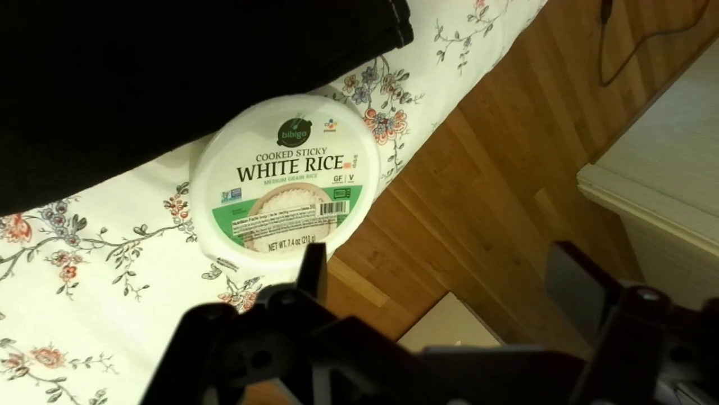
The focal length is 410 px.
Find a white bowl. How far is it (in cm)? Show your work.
Pixel: (287, 180)
Edge pixels: (191, 210), (379, 154)
Size in the image = sqrt((379 - 191)^2 + (210 - 154)^2) = 196 px
Actual size: about 13.4 cm
Depth = focal length * actual size / size in the image = 410 * 13.4 / 196 = 28.0 cm
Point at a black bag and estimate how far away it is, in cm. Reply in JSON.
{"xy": [140, 84], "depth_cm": 21.3}
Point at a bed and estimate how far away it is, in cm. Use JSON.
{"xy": [95, 293], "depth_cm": 28.4}
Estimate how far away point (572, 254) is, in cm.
14.3
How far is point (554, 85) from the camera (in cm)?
141.6
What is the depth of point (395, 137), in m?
0.336
